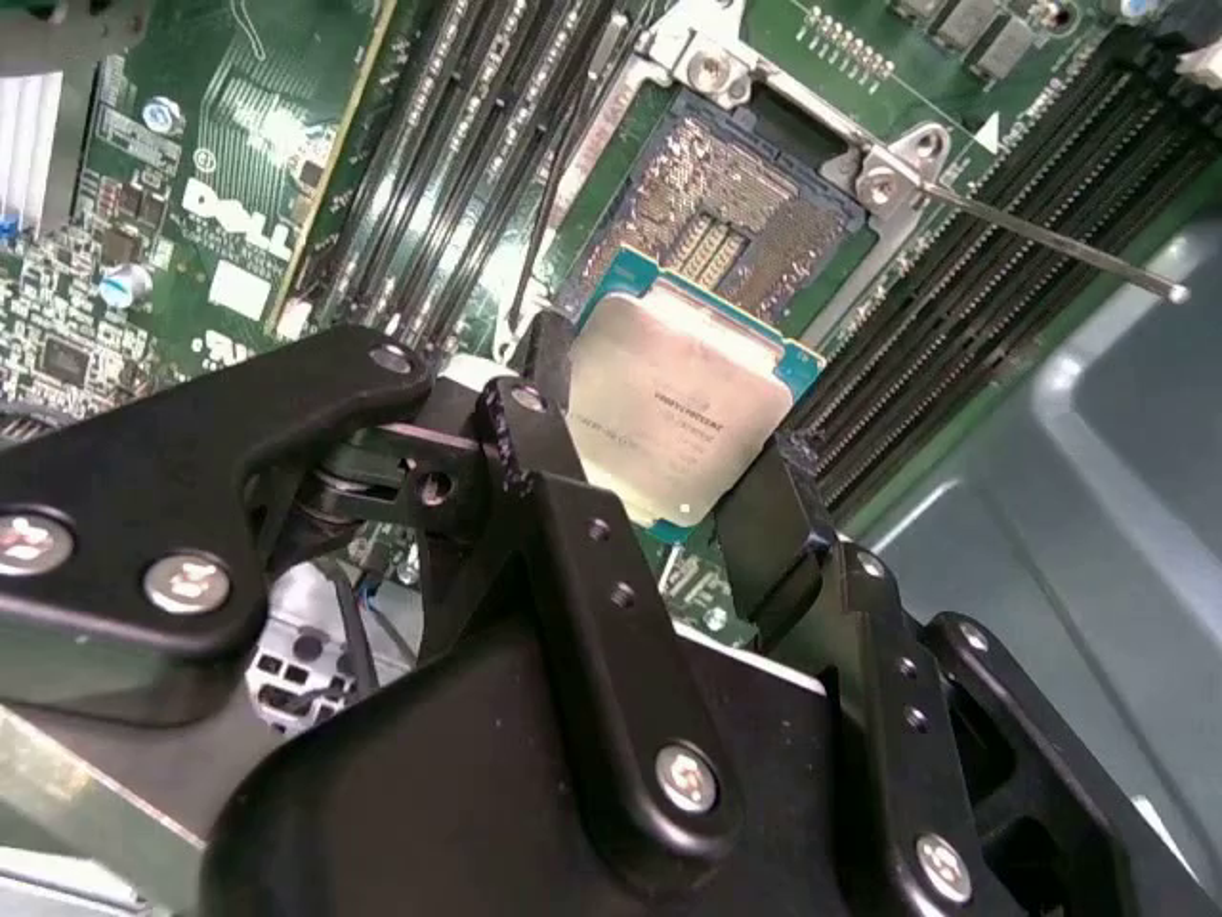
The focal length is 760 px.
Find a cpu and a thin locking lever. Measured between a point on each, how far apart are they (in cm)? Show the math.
Cpu: pixel (678, 411), depth ≈ 14.5 cm
Thin locking lever: pixel (1043, 235), depth ≈ 12.9 cm
Gap across the image ≈ 6.8 cm
Depth gap = 14.5 − 12.9 = 1.6 cm
Straight-line distance = √(gap across the image² + depth gap²) = √(6.8² + 1.6²) = 7.0 cm
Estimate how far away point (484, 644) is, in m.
0.073
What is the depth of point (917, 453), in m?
0.209
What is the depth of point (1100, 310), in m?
0.187
